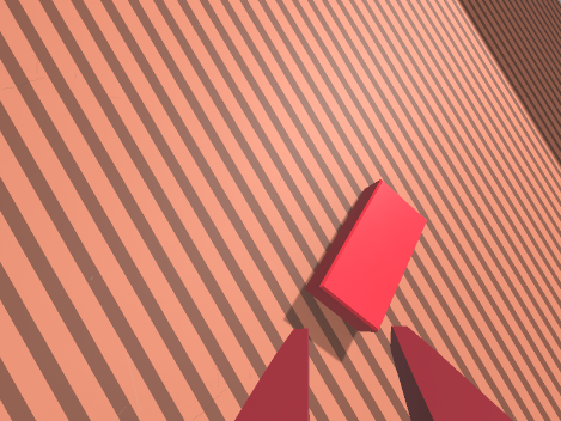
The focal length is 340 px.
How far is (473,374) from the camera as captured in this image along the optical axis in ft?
0.69

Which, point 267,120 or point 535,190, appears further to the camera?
point 535,190

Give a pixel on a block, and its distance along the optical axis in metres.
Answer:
[367,257], 0.181 metres

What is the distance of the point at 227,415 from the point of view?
156 mm

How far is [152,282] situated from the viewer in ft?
0.53

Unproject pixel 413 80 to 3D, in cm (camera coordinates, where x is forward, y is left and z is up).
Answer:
(26.6, -10.7, 10.4)

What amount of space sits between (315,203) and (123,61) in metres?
0.12

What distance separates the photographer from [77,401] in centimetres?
14.0

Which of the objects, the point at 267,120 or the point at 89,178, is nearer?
the point at 89,178

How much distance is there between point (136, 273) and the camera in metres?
0.16

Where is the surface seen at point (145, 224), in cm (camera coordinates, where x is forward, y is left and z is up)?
(16.6, 6.2, -0.6)

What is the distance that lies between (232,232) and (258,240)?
0.01m

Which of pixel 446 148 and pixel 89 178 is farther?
pixel 446 148

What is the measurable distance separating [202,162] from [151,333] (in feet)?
0.28

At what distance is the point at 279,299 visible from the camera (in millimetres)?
178

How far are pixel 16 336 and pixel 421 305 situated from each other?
200 millimetres

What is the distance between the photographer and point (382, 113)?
0.796ft

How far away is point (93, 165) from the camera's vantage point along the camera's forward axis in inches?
6.50
